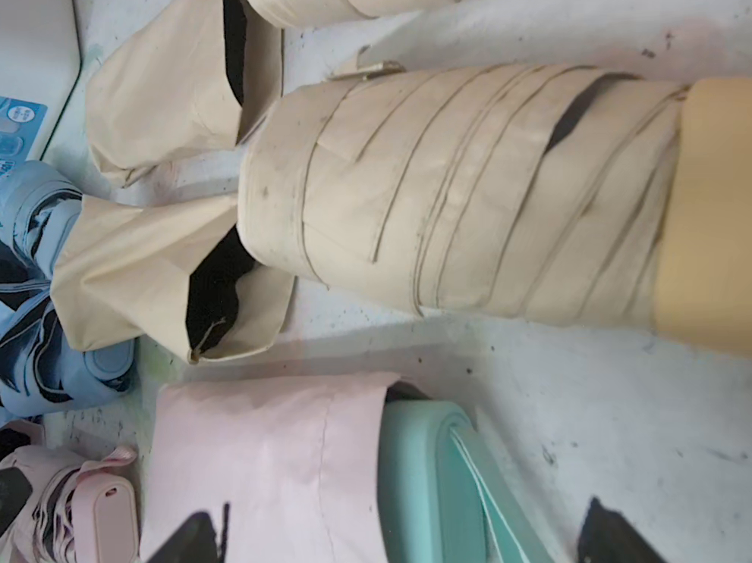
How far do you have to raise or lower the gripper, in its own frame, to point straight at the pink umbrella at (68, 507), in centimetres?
down: 17.8 cm
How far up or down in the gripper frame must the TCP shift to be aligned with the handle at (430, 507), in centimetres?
down: 3.8 cm
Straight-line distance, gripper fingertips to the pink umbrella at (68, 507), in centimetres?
30.3 cm
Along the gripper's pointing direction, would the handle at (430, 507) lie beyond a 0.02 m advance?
yes
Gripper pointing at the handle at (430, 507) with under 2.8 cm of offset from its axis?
no
